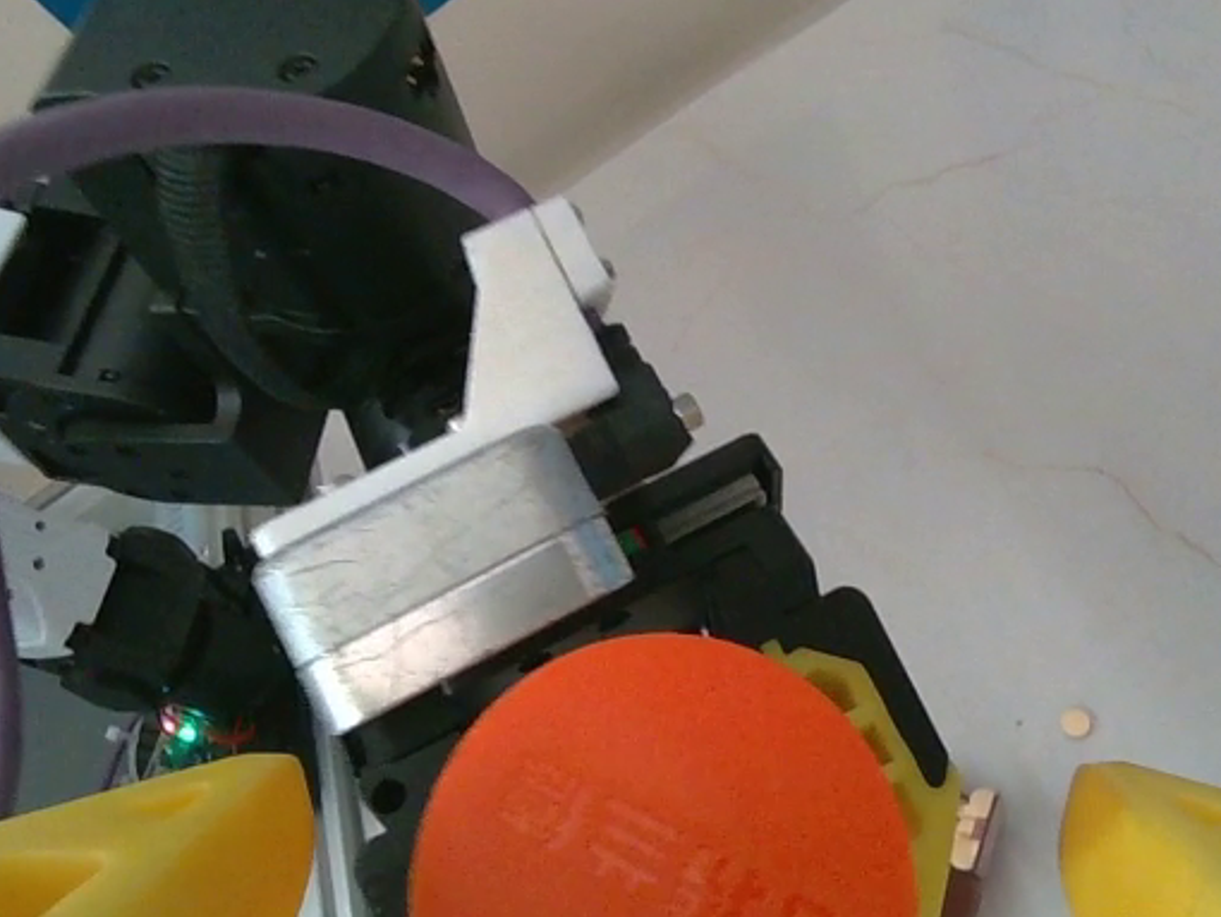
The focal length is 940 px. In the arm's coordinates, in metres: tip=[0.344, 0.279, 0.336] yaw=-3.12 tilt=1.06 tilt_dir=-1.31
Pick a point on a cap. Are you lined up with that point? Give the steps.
Cap: at (659, 853)
Where the gripper would land if lowered straight down: (686, 803)
Error right in the picture ≈ 0.002 m
Error up in the picture ≈ -0.007 m
Picture right, in the arm's axes = (cos(yaw), sin(yaw)) = (cos(-3.12), sin(-3.12)) = (-1.000, -0.022)
Picture up, in the arm's axes = (-sin(yaw), cos(yaw)) = (0.022, -1.000)
Move = error right * picture right + error up * picture up = 0.002 * (-1.000, -0.022) + (-0.007) * (0.022, -1.000) = (-0.002, 0.007) m
New position = tip + move = (0.344, 0.279) + (-0.002, 0.007) = (0.342, 0.286) m
Distance to move = sqrt((-0.002)^2 + 0.007^2) = 0.007 m
Lined up (within 0.02 m)? 0.007 < 0.02, so yes
